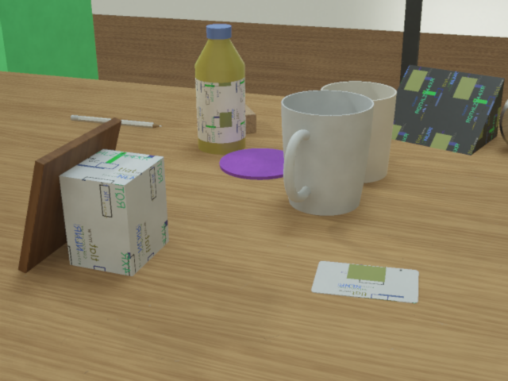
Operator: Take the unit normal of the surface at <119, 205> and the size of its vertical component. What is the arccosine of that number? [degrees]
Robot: approx. 90°
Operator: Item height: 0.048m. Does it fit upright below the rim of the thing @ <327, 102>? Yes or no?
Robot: yes
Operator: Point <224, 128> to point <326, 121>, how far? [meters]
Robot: approx. 0.229m
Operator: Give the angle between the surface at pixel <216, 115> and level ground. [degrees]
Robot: approx. 90°
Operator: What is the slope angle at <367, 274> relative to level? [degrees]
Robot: approx. 0°
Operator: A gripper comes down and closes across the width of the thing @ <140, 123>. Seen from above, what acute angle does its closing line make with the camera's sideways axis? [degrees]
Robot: approx. 72°
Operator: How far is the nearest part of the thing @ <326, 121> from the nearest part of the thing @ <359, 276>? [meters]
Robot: approx. 0.079m
